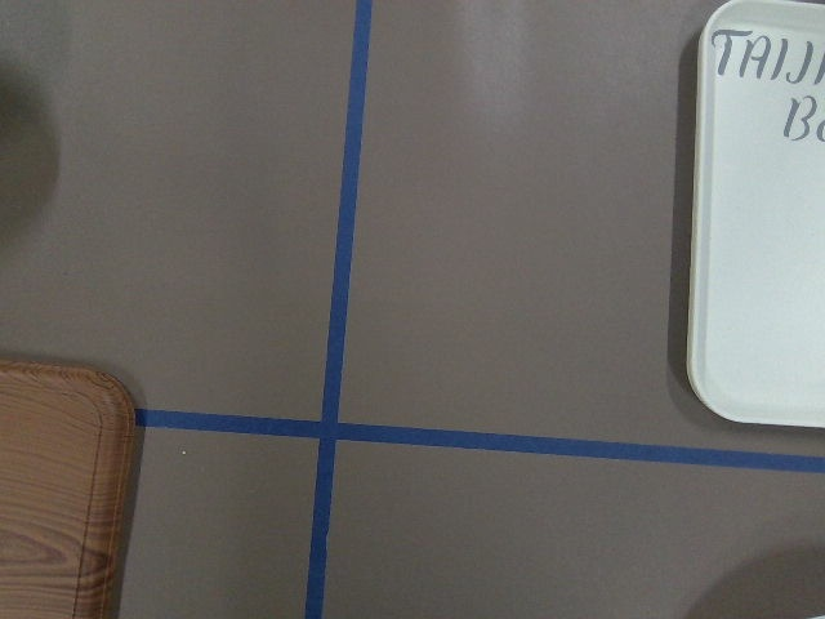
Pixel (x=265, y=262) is zero centimetres above the table.
